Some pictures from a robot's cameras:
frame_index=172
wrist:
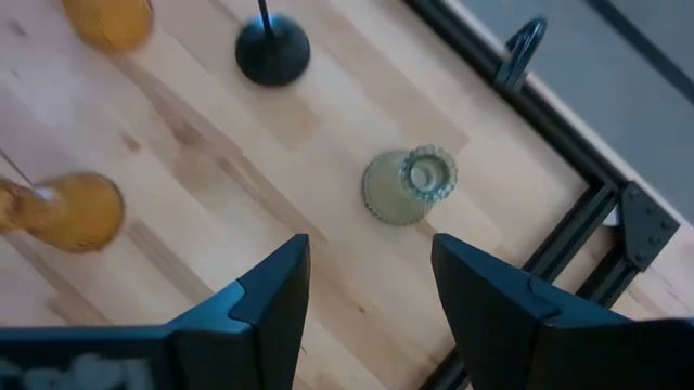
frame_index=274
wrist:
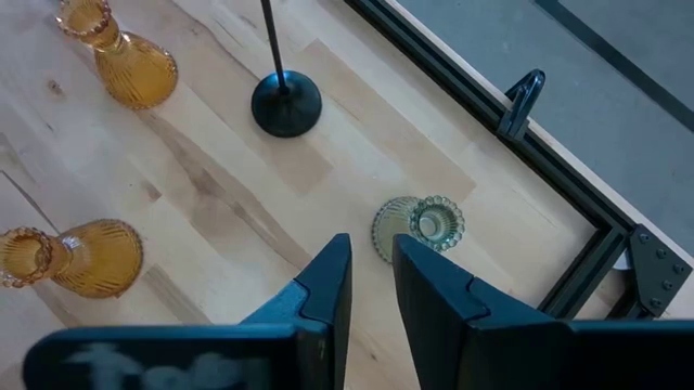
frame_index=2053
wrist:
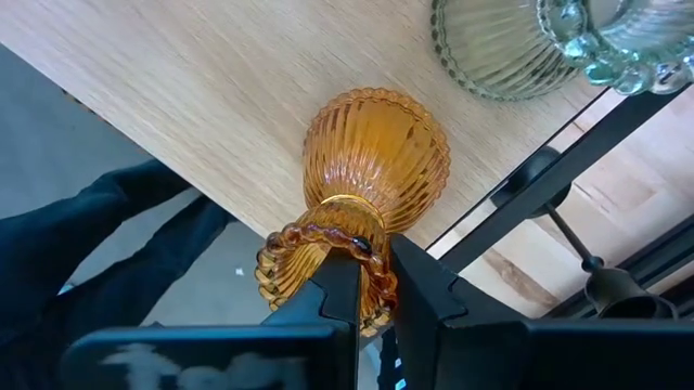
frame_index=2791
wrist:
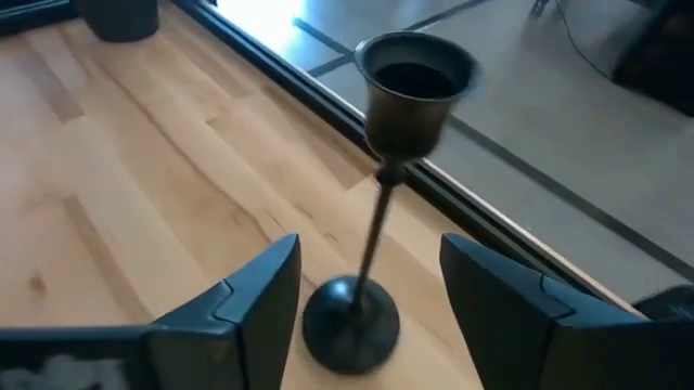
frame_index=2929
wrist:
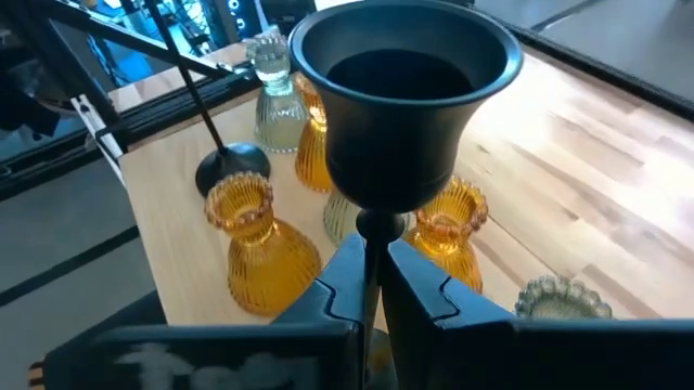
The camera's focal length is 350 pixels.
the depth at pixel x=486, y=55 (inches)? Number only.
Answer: 3.3
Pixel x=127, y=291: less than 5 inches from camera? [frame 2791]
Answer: no
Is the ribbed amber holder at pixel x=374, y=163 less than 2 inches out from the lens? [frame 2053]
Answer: no
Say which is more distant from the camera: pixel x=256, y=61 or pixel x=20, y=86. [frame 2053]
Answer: pixel x=20, y=86
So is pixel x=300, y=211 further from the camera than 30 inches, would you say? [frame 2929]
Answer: no
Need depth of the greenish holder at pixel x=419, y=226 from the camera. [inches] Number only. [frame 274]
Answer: 9.9
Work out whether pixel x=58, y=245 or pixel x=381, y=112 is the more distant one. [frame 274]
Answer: pixel x=381, y=112
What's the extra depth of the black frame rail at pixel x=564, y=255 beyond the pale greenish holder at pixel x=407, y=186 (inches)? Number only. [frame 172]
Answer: 2.6
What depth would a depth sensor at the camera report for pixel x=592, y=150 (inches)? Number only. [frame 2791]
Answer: 65.2
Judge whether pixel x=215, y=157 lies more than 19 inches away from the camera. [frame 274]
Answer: no
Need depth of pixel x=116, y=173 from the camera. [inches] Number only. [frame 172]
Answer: 12.0
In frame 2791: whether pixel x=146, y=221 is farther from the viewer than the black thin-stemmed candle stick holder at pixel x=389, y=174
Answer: yes
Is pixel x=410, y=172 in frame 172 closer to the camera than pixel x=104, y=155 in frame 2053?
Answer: yes
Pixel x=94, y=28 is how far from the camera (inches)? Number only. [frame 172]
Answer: 11.6
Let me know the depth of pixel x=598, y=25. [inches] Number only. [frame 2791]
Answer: 93.3
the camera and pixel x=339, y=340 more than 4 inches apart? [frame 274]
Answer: no
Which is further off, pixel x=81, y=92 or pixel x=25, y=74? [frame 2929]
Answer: pixel x=25, y=74
